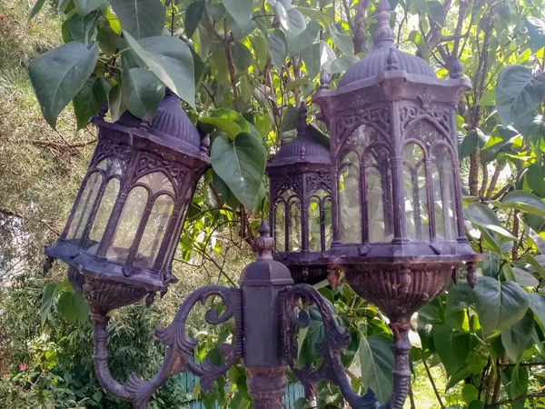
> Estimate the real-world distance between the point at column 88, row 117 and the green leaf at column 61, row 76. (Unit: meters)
About 0.222 meters.
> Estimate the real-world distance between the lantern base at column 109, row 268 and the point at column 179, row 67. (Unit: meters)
About 0.317 meters.
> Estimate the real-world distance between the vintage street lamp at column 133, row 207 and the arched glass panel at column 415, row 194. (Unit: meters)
About 0.415 meters.
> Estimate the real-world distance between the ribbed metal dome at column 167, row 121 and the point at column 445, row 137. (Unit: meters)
About 0.407 meters.
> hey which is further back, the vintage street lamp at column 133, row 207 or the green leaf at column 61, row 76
The vintage street lamp.
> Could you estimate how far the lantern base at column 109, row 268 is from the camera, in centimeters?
About 93.6 centimeters.
